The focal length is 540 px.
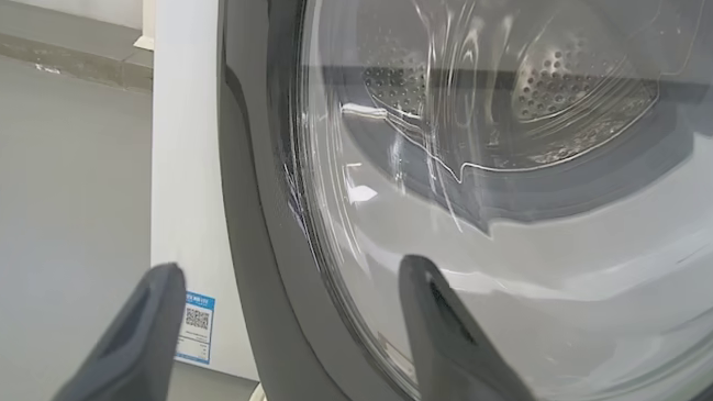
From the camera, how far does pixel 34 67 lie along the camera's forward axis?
113.6 centimetres

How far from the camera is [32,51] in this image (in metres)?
1.100

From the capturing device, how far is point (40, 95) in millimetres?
1044

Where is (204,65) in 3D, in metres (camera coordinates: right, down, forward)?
(-0.122, -0.108, 0.422)

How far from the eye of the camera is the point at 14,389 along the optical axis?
1.808 ft

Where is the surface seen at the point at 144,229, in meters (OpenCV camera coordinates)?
(-0.321, 0.045, 0.799)

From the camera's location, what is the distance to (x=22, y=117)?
97.0cm

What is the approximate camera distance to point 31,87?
1066 millimetres

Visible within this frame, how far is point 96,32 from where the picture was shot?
1187mm

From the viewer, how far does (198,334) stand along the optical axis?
1.899 feet

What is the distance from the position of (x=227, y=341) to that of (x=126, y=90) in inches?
30.69

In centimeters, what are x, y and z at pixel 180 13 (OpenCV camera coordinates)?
(-13.6, -14.4, 40.4)

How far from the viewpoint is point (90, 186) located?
33.60 inches
